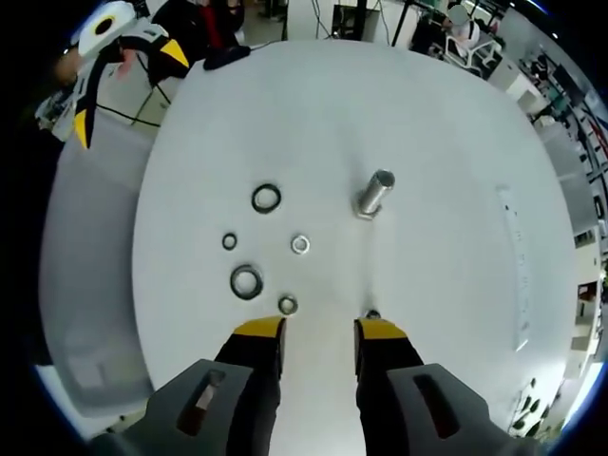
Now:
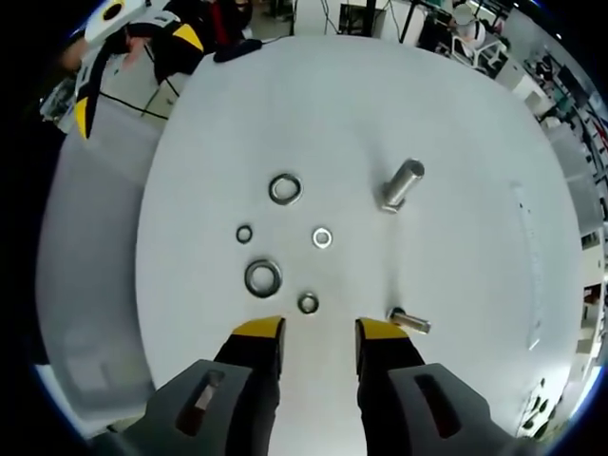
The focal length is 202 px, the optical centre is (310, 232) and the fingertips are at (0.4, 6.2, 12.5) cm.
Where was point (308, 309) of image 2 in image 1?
[287, 311]
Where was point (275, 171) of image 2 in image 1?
[258, 181]
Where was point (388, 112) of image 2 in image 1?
[369, 119]
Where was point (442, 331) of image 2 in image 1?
[419, 333]
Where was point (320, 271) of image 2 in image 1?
[299, 275]
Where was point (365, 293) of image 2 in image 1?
[341, 295]
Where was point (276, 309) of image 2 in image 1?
[259, 310]
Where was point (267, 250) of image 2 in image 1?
[250, 256]
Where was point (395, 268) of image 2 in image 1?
[370, 272]
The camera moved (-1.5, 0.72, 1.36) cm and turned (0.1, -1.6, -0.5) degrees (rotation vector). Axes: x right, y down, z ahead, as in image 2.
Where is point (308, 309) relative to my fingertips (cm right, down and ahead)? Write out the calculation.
Same point in image 1: (287, 311)
Lens distortion: too large to triangulate
Estimated depth: about 16.9 cm
Right of the camera: about -0.2 cm
Down from the camera: about 6.8 cm
Offset = (right, down, depth) - fingertips = (-0.2, 6.8, 16.9) - (0.4, 6.2, 12.5) = (-0.6, 0.6, 4.4) cm
Between the fingers? no
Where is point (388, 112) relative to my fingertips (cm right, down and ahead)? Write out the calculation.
Same point in image 1: (369, 119)
Lens distortion: too large to triangulate
Estimated depth: about 22.7 cm
Right of the camera: about 10.5 cm
Down from the camera: about -16.4 cm
Offset = (right, down, depth) - fingertips = (10.5, -16.4, 22.7) - (0.4, 6.2, 12.5) = (10.1, -22.6, 10.2) cm
Between the fingers? no
